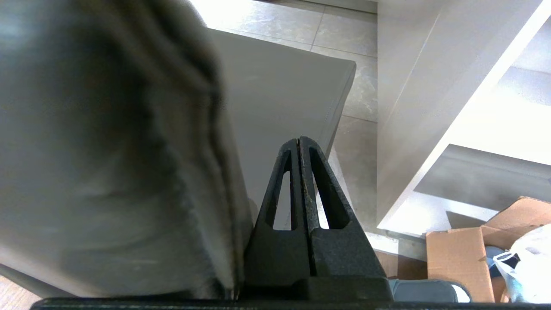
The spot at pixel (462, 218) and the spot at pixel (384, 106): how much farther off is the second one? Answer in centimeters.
26.0
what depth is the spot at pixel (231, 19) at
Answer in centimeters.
181.3
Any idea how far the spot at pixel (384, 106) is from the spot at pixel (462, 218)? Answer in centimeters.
46.8
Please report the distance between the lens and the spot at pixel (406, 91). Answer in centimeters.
80.6
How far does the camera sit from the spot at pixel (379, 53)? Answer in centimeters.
145.8
